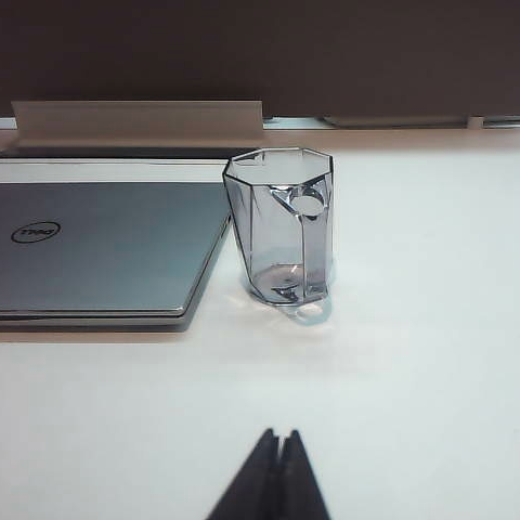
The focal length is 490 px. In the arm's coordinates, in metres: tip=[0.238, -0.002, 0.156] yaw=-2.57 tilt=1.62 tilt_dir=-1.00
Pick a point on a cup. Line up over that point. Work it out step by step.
Cup: pixel (281, 226)
Where the gripper would land: below the image
Error right in the image ≈ -0.028 m
Error up in the image ≈ 0.232 m
Image right, in the arm's axes = (cos(yaw), sin(yaw)) = (cos(-2.57), sin(-2.57)) = (-0.841, -0.541)
Image up, in the arm's axes = (-sin(yaw), cos(yaw)) = (0.541, -0.841)
Move = error right × image right + error up × image up = -0.028 × (-0.841, -0.541) + 0.232 × (0.541, -0.841) = (0.149, -0.180) m
Target = tip + move = (0.238, -0.002) + (0.149, -0.180) = (0.387, -0.182) m
Length of the move = √(0.149² + (-0.180)²) = 0.234 m
Lined up before the move (within 0.02 m)? 0.234 ≥ 0.02, so no
